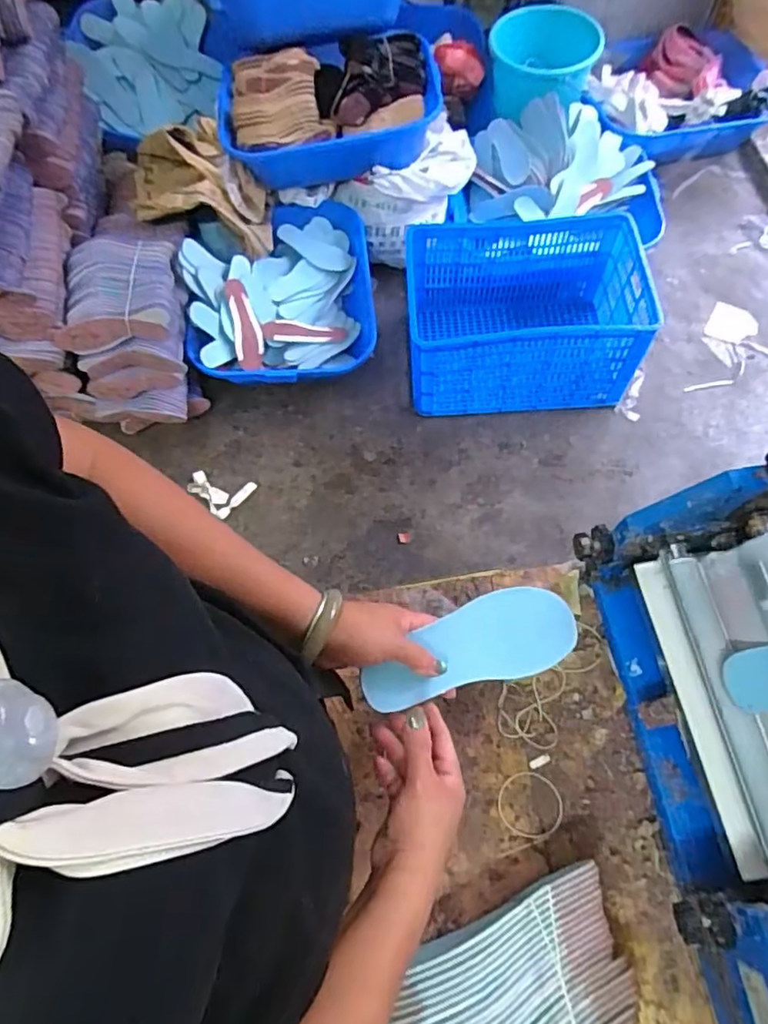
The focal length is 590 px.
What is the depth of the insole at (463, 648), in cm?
54.6
